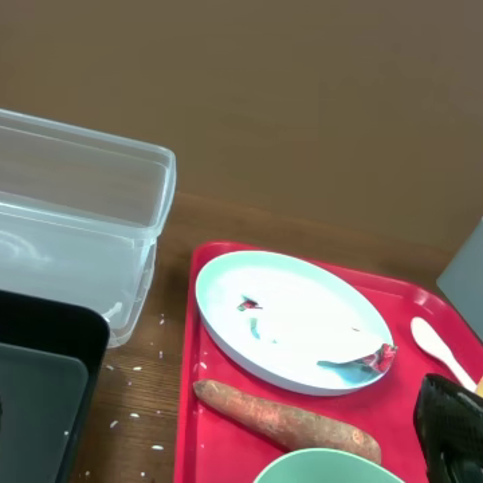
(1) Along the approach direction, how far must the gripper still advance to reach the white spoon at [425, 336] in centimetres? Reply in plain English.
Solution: That'd be 27.6cm.
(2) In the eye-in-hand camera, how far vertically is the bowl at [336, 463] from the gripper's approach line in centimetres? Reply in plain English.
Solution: It's 14.4cm down.
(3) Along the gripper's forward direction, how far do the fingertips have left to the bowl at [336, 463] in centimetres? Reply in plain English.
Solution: Estimated 9.2cm.
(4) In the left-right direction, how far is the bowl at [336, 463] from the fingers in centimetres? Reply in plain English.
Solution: About 7.2cm to the right.
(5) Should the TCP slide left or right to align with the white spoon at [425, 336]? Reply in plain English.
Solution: From what I can see, right.
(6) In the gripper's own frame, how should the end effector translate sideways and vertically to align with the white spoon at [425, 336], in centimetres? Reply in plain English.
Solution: Move the gripper 21.7cm to the right and 20.1cm down.
